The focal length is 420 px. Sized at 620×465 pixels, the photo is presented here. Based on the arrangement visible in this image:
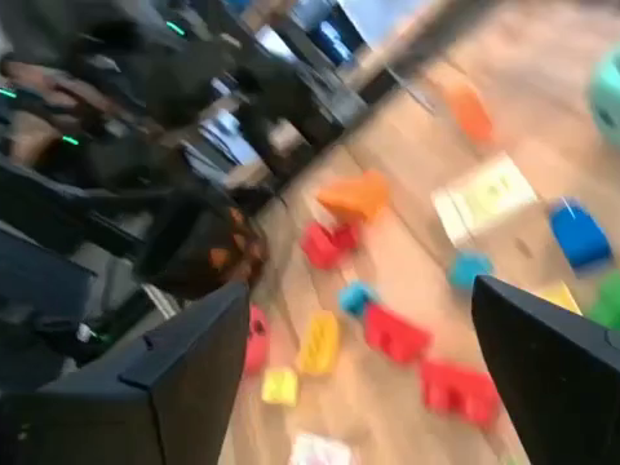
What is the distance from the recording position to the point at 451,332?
390 millimetres

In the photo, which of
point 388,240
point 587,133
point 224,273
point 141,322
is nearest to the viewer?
point 587,133

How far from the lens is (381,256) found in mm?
499

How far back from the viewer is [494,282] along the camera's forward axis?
0.10 meters

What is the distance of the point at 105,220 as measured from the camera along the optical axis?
0.67 meters

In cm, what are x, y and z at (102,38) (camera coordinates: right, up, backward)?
(-15.0, 14.1, -31.0)

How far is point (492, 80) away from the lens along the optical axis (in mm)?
534

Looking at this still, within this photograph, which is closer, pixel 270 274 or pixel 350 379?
pixel 350 379

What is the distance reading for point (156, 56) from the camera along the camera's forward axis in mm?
335

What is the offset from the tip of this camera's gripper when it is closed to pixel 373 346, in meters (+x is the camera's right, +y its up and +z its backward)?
(0.047, -0.094, -0.303)

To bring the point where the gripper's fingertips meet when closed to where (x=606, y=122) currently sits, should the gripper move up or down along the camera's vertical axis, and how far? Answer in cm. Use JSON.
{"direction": "up", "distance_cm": 11.6}

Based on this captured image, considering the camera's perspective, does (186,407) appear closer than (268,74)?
Yes

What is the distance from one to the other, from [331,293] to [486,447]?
24.5cm

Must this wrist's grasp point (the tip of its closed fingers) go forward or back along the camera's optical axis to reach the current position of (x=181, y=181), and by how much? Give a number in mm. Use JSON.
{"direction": "forward", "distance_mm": 253}

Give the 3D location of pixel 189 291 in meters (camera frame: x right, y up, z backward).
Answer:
(-0.159, -0.078, -0.567)

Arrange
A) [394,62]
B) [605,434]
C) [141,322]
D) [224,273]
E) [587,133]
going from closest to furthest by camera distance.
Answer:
[605,434] < [587,133] < [224,273] < [394,62] < [141,322]

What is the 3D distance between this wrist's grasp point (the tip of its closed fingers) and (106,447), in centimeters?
7.1

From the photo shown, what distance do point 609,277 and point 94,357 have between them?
2.781 feet

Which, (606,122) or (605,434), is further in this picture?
(606,122)

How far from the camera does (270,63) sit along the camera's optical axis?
379 millimetres

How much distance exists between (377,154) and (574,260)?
0.33m

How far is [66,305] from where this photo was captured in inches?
123.02

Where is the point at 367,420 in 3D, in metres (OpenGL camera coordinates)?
(0.055, -0.178, -0.398)

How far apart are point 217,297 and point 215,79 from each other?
0.28 m

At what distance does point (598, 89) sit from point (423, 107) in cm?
27.8

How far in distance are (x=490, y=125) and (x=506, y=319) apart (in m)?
0.46

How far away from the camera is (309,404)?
45.1 centimetres
